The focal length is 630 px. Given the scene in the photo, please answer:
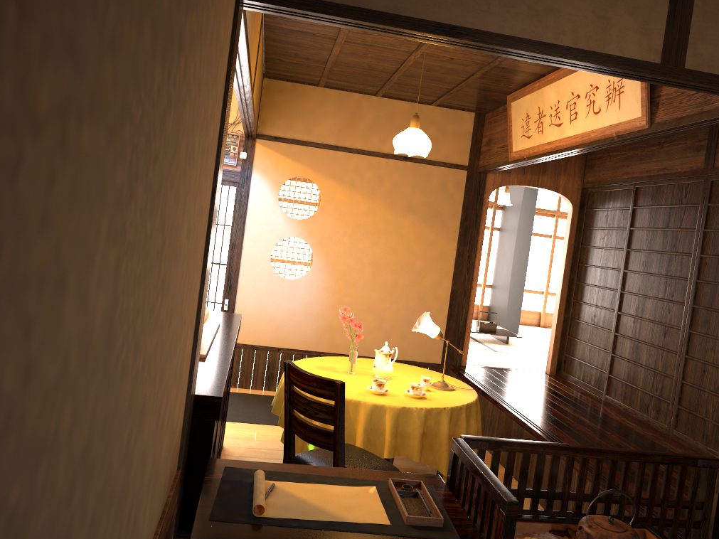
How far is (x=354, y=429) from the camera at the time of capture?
147 inches

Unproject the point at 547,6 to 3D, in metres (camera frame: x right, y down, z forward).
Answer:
(0.73, -1.02, 2.41)

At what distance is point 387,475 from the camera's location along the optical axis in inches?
94.2

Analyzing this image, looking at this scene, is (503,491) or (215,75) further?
(503,491)

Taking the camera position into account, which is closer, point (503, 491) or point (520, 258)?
point (503, 491)

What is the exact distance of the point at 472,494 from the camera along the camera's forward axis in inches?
87.0

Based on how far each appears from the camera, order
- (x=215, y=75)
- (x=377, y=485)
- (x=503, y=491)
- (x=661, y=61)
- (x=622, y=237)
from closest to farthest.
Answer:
1. (x=215, y=75)
2. (x=503, y=491)
3. (x=377, y=485)
4. (x=661, y=61)
5. (x=622, y=237)

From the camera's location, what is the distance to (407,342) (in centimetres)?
645

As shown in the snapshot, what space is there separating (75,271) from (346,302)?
5.66 meters

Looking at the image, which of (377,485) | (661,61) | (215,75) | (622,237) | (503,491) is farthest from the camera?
(622,237)

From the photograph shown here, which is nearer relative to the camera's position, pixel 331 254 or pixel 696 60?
pixel 696 60

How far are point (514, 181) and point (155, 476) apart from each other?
5499 millimetres

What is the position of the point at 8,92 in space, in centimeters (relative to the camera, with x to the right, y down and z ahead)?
(-25, -13, 45)

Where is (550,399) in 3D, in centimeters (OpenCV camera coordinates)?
(166, 114, 554)

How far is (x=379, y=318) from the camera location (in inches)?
252

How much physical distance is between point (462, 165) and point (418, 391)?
312 cm

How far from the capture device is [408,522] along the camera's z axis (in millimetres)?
1994

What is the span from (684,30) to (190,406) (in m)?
2.41

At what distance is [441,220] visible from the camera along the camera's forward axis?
641cm

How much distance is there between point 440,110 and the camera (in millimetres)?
6319

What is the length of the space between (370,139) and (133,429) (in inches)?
209

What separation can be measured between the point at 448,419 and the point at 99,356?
3191 mm

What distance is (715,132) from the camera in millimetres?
4701
